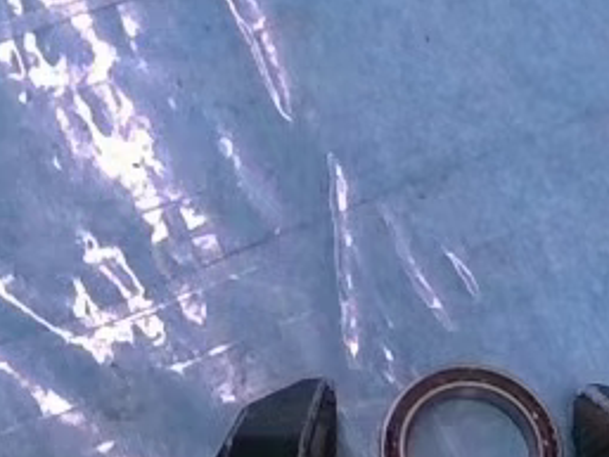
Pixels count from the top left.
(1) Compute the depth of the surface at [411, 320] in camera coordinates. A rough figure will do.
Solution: Roughly 113 millimeters.
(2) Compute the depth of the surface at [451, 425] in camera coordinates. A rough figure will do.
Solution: Roughly 105 millimeters.
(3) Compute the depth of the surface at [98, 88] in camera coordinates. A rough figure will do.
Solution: Roughly 126 millimeters.
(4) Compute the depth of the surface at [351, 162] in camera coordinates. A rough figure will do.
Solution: Roughly 123 millimeters.
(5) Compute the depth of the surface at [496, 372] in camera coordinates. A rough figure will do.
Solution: Roughly 106 millimeters.
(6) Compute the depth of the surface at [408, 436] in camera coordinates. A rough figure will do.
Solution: Roughly 102 millimeters.
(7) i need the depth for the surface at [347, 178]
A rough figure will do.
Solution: Roughly 122 millimeters.
